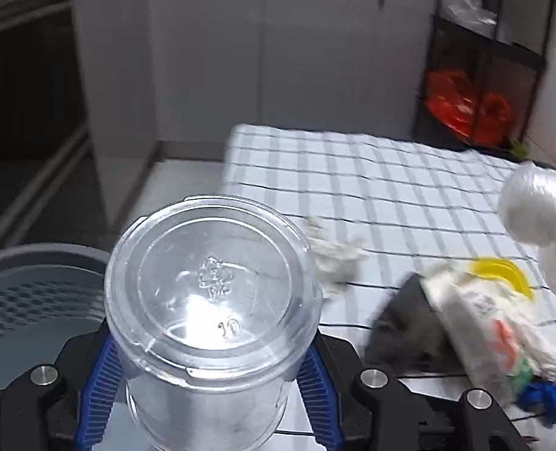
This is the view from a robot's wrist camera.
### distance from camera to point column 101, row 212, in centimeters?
79.4 cm

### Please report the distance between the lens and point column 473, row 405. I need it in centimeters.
6.9 cm

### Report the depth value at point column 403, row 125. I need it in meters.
1.215 m

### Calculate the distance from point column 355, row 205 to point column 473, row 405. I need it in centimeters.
36.7 cm

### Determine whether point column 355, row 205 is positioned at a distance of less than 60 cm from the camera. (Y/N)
Y

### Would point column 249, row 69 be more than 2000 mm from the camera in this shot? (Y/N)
N

